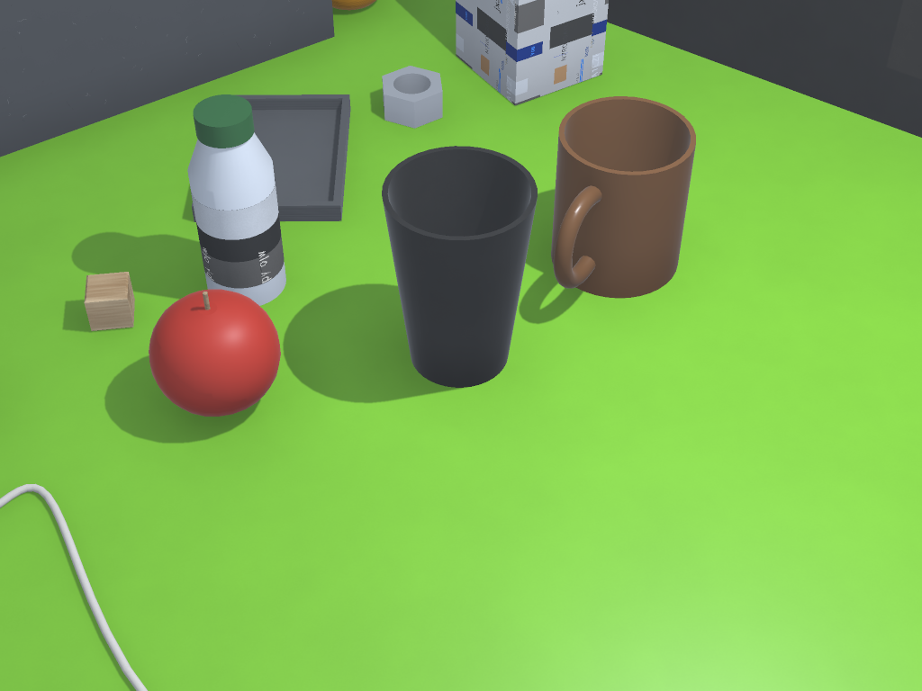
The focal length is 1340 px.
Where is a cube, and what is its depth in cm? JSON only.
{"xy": [109, 300], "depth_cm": 72.3}
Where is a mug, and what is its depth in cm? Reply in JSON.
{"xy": [620, 203], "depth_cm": 71.2}
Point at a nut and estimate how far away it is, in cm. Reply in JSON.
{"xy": [412, 96], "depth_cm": 87.0}
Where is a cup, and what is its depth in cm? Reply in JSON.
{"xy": [459, 273], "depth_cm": 63.9}
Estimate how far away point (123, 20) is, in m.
0.85
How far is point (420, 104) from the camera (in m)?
0.87
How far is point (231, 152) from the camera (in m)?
0.69
